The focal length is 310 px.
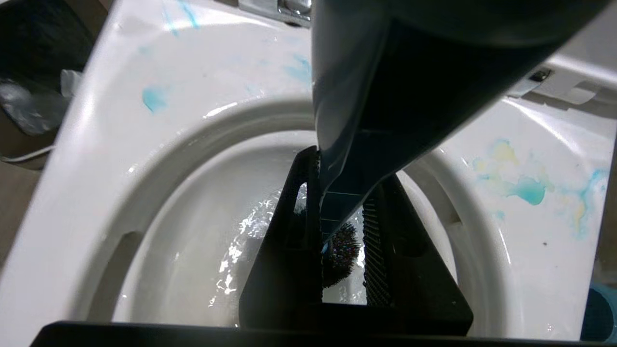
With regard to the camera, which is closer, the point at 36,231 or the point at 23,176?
the point at 36,231

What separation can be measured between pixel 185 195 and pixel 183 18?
143 mm

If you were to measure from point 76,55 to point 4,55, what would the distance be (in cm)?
9.3

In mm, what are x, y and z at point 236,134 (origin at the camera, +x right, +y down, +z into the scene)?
(-60, -31, 254)

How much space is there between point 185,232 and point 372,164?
266 millimetres

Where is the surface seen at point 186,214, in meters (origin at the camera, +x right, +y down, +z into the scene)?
(-0.116, 0.039, 0.287)

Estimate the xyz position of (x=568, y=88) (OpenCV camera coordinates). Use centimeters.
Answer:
(18.7, -6.1, 22.3)

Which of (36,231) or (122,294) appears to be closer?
(36,231)

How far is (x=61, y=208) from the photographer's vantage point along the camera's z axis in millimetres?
197

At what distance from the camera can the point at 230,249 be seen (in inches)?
13.52

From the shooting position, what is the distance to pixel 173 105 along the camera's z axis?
218 millimetres

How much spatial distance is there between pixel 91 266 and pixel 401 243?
206 millimetres

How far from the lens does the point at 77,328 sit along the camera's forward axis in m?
0.049

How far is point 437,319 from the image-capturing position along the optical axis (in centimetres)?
6.7

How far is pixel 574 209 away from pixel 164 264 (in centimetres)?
34.7

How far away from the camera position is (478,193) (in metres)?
0.231

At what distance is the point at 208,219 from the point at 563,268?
302 millimetres

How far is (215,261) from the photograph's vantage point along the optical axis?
33.2cm

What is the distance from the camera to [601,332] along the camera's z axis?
1.491 ft

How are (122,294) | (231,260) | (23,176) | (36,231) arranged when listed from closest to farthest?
(36,231) → (122,294) → (231,260) → (23,176)

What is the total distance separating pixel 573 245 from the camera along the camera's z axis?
23.0 centimetres

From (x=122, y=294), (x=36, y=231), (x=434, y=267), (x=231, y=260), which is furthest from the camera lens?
(x=231, y=260)

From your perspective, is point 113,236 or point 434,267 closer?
point 434,267
